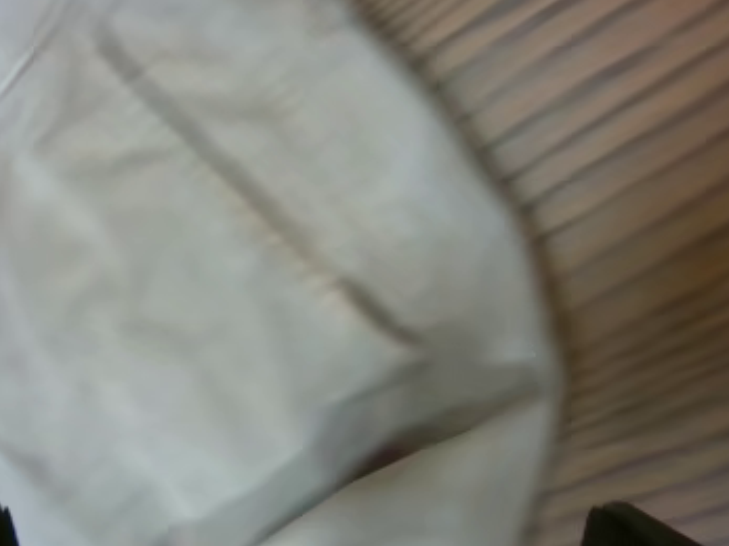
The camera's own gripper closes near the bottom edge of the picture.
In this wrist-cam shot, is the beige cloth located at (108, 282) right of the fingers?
No.
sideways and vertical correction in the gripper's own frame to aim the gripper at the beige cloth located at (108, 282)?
Left: 7 centimeters / down: 3 centimeters.
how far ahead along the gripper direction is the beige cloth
15 centimeters.
